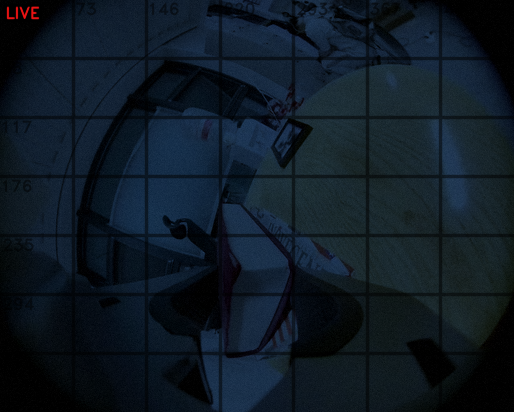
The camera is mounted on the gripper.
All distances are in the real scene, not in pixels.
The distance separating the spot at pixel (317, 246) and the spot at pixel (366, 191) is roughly 9 cm.
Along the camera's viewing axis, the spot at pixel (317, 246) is 14 cm out.
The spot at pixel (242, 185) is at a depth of 180 cm.
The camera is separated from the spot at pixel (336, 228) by 13 cm.
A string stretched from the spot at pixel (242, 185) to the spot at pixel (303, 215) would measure 167 cm.
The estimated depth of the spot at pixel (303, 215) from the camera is 19 cm.
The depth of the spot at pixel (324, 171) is 17 cm.
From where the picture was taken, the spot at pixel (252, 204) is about 42 cm away.
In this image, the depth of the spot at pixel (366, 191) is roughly 10 cm.
